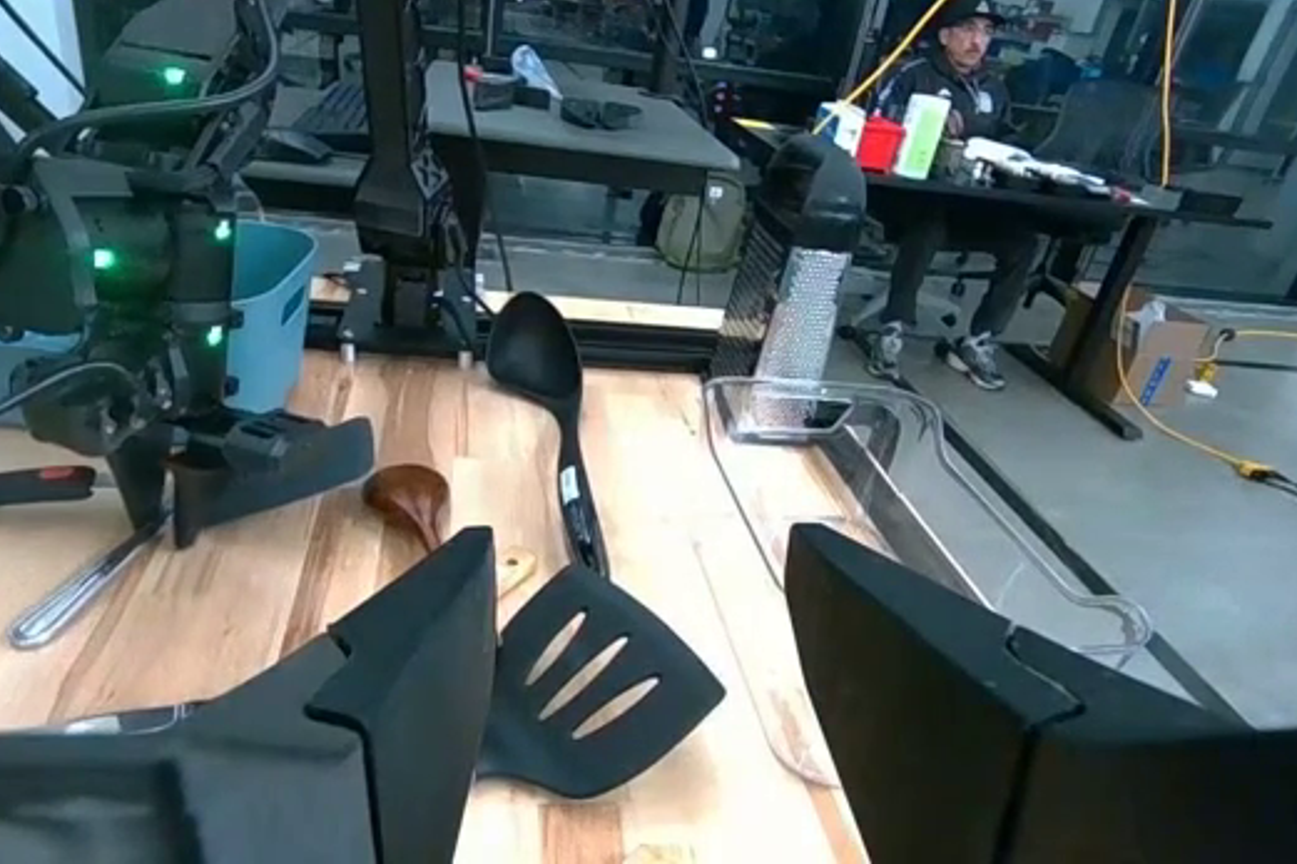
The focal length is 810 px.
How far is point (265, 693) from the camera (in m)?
0.062
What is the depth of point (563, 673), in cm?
41.5
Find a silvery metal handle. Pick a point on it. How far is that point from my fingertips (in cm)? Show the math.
Where the fingertips would meet: at (654, 555), depth ≈ 10.9 cm
Silvery metal handle: at (46, 618), depth ≈ 42.7 cm
Ahead = object depth - fingertip depth = 42.7 - 10.9 = 31.8 cm
Right of the fingertips ≈ -29.6 cm
Down from the fingertips ≈ 8.9 cm
Straight-line distance = √(ahead² + right² + down²) = √(31.8² + (-29.6)² + 8.9²) = 44.3 cm
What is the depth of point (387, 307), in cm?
76.6
